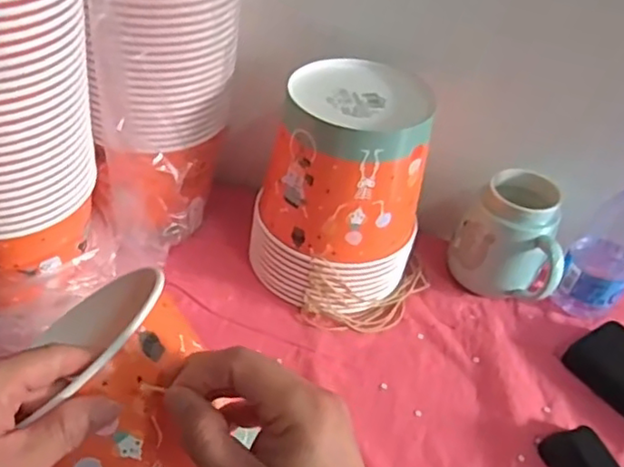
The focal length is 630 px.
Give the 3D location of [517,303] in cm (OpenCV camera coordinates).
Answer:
(21.1, 7.6, 69.4)

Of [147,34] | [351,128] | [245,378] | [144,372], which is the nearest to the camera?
[245,378]

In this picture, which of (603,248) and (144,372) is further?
(603,248)

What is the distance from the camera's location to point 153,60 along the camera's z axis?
1.690ft

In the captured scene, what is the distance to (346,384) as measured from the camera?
0.581m

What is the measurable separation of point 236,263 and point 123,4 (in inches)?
11.84

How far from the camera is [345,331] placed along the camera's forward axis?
635 mm

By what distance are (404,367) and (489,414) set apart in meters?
0.084

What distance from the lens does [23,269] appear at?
0.516 m

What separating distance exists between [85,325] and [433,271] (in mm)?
396

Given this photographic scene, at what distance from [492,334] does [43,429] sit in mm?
466

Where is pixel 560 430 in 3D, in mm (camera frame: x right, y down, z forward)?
(214, 173, 572)

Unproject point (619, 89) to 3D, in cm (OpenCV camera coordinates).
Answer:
(27.5, -12.8, 63.8)

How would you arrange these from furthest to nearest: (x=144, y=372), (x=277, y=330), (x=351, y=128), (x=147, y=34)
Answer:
(x=277, y=330) → (x=351, y=128) → (x=147, y=34) → (x=144, y=372)

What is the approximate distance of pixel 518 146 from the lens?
26.92 inches

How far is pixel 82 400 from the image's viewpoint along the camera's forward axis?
31.9 cm

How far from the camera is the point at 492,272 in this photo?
0.671m

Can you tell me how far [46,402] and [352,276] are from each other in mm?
349

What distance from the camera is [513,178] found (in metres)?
0.661

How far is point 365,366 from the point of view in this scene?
601 millimetres

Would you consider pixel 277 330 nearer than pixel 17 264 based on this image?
No

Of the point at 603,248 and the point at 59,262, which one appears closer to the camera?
the point at 59,262

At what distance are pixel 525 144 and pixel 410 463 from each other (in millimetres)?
343
